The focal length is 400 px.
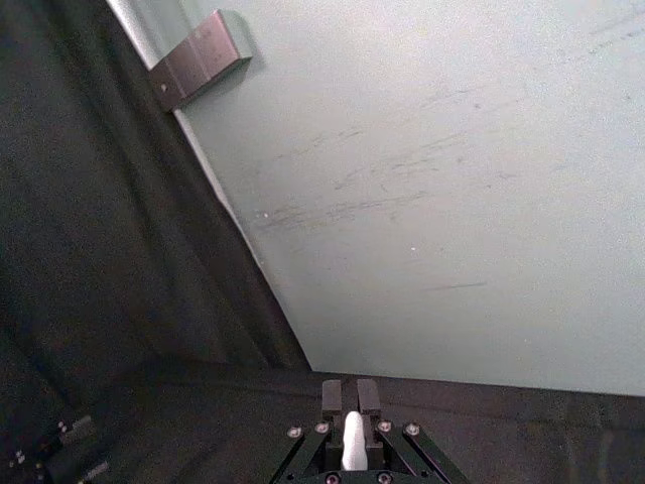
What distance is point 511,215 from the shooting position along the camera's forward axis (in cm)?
63.2

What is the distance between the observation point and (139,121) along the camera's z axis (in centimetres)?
86.8

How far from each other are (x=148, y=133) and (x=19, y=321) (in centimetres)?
45.8

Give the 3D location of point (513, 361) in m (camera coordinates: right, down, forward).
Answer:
(0.367, 0.228, 0.756)

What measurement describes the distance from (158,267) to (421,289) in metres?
0.59

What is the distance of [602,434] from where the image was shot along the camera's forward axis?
0.32 meters

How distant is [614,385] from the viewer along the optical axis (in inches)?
26.59

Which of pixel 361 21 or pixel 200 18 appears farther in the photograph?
pixel 200 18

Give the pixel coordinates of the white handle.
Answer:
(351, 442)

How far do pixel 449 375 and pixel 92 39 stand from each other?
104.1 centimetres

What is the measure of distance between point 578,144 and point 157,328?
0.90 meters

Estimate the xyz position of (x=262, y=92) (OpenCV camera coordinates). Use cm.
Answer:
(-11.5, -29.2, 76.7)

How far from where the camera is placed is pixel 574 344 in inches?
26.62

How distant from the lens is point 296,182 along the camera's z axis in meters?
0.83

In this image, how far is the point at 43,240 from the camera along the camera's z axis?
79.2cm

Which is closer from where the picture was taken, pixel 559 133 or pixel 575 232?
pixel 559 133

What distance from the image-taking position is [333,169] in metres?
0.77
